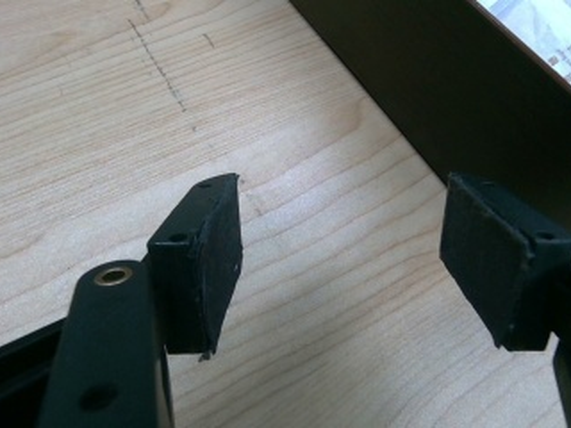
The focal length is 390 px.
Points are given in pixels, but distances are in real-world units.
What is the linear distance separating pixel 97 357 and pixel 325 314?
84 mm

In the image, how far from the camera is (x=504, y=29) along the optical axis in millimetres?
100

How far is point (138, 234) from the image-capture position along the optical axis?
0.459 ft

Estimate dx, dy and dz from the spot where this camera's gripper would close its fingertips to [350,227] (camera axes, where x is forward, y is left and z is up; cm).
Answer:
(3.5, -1.1, -1.0)

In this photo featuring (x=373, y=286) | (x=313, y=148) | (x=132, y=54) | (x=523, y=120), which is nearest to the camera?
(x=523, y=120)

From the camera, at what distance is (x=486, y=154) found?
124 millimetres

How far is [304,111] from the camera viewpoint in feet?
0.547

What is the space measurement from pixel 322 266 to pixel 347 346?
0.092 ft

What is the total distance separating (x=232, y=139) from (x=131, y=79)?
0.055 meters

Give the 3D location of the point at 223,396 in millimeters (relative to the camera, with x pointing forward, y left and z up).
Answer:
(117, 18, -54)

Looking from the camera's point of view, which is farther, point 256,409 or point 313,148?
point 313,148

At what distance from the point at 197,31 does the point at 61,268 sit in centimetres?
12.2

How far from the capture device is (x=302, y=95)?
17.1 cm

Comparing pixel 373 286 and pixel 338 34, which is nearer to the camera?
pixel 373 286

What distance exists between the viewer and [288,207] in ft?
0.476

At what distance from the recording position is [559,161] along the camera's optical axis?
103 millimetres

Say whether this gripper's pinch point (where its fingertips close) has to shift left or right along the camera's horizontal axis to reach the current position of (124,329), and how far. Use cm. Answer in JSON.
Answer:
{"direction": "left", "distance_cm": 3.7}

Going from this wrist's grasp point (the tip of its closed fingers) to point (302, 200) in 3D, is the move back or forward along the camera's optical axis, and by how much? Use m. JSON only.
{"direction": "forward", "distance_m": 0.040}

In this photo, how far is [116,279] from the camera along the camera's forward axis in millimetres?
73

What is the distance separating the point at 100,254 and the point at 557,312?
0.132 meters

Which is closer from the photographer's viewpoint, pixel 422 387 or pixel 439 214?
pixel 422 387

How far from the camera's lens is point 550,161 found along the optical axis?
105mm

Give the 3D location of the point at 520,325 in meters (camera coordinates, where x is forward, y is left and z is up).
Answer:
(0.073, -0.046, -0.022)

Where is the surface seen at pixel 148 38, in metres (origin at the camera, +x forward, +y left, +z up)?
(0.184, 0.063, 0.082)

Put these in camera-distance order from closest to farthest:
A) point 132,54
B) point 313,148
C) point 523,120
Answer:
1. point 523,120
2. point 313,148
3. point 132,54

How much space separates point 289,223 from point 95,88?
103mm

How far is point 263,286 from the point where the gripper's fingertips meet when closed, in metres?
0.043
